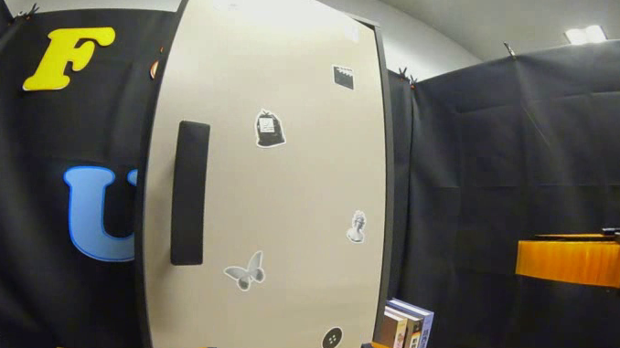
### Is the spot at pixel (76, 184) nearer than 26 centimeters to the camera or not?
no

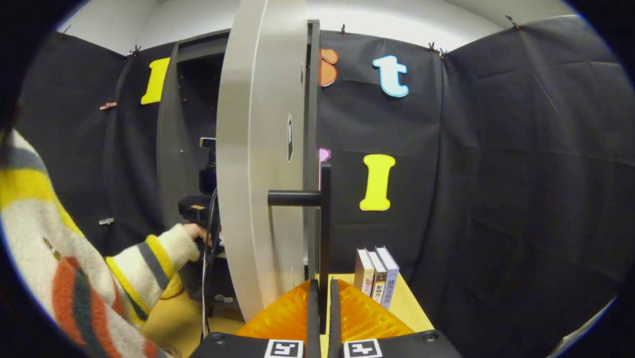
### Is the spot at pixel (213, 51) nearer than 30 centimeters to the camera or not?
no

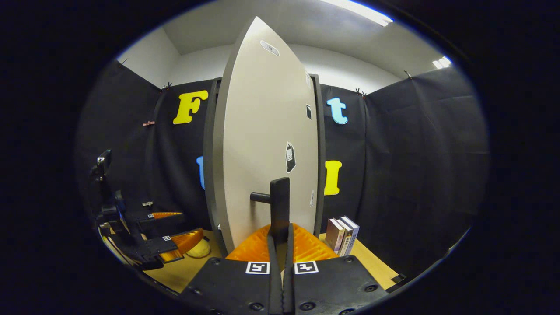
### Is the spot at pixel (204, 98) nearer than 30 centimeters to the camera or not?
no

